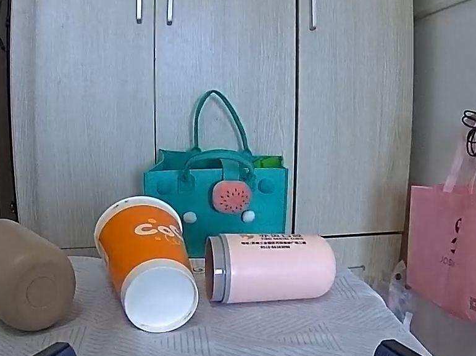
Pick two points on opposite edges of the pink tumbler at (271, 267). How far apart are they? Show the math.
Actual size ~ 6.0 cm
Edges: (271, 234), (271, 302)
Size in the image = 302 - 234 = 68 px
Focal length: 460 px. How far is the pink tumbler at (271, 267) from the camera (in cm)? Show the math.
Distance = focal length * actual size / size in the image = 460 * 6.0 / 68 = 40.6 cm
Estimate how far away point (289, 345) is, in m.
0.343
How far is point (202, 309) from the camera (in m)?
0.400
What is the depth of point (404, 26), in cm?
109.9
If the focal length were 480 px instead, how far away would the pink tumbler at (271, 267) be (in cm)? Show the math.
Distance = focal length * actual size / size in the image = 480 * 6.0 / 68 = 42.4 cm
